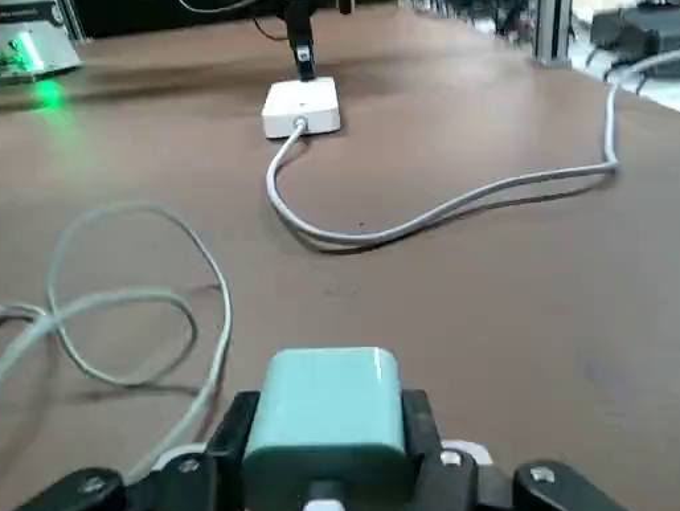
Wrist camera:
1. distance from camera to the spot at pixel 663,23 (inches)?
about 26.1 inches
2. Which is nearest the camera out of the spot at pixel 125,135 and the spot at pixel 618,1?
the spot at pixel 125,135
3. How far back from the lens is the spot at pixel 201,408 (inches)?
about 9.7 inches
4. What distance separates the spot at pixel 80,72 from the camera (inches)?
about 45.9 inches
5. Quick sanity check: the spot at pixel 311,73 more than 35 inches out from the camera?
no
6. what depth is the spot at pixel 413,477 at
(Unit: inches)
about 4.9 inches
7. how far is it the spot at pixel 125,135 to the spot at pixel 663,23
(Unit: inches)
about 29.1 inches
